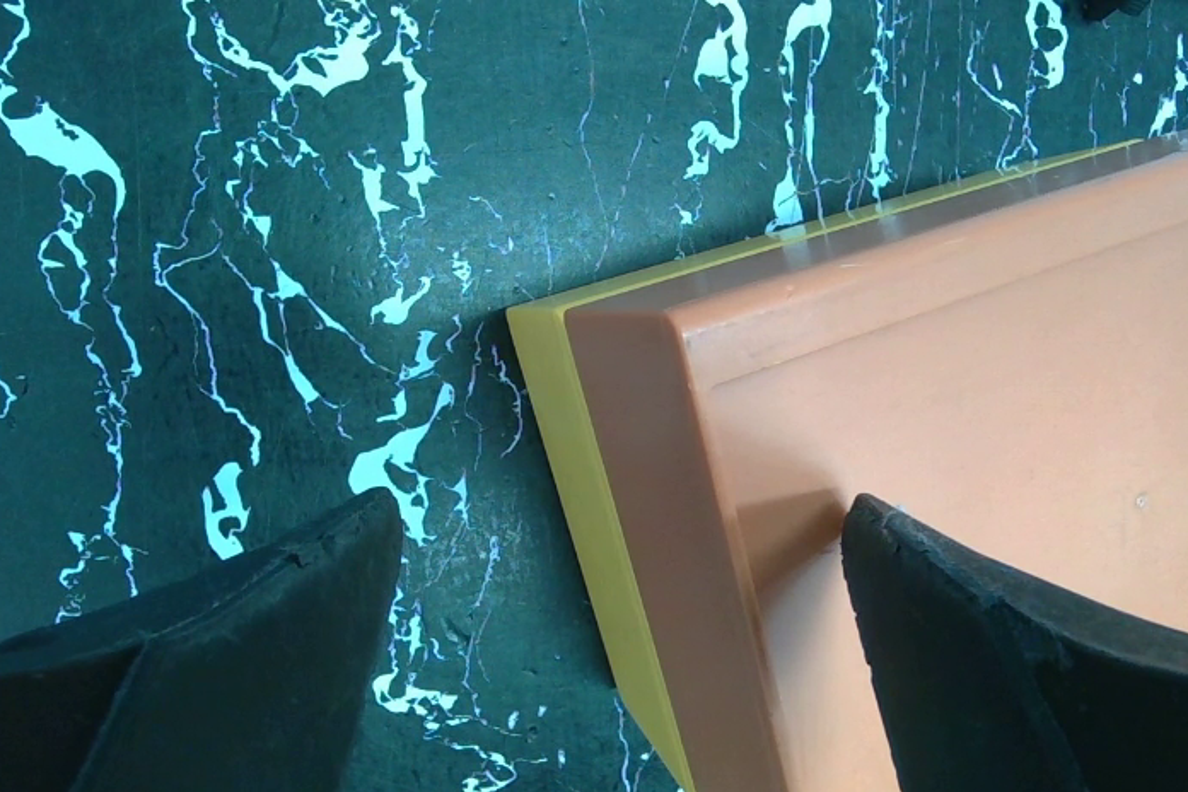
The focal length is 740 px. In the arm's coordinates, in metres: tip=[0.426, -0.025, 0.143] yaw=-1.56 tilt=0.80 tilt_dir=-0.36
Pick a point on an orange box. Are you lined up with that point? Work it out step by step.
Orange box: at (1047, 376)
Spot straight below the gripper: (499, 418)
Error right in the image ~ 0.095 m
Error up in the image ~ 0.024 m
Image right, in the arm's axes = (cos(yaw), sin(yaw)) = (cos(-1.56), sin(-1.56)) = (0.011, -1.000)
Image up, in the arm's axes = (-sin(yaw), cos(yaw)) = (1.000, 0.011)
Move = error right * image right + error up * image up = 0.095 * (0.011, -1.000) + 0.024 * (1.000, 0.011) = (0.025, -0.095) m
New position = tip + move = (0.426, -0.025) + (0.025, -0.095) = (0.451, -0.120) m
Length of the move = sqrt(0.025**2 + (-0.095)**2) = 0.098 m
Lined up (within 0.02 m)? 0.098 >= 0.02, so no
